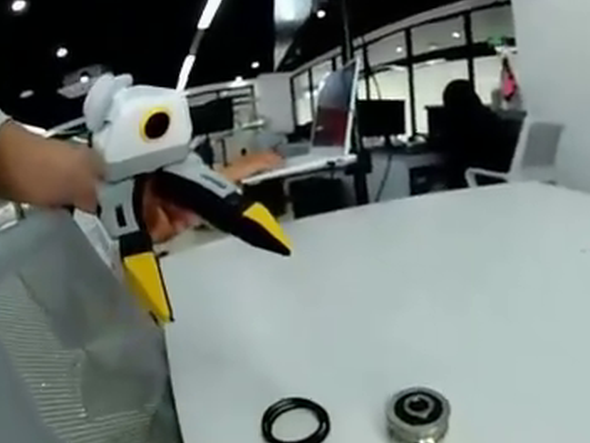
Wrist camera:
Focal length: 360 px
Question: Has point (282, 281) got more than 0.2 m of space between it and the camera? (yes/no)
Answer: yes

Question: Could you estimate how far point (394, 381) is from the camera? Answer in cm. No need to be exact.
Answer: 24 cm

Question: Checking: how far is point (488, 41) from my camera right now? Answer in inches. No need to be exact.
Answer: 113 in

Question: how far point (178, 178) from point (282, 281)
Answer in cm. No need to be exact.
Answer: 23 cm

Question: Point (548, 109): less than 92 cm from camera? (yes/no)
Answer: no

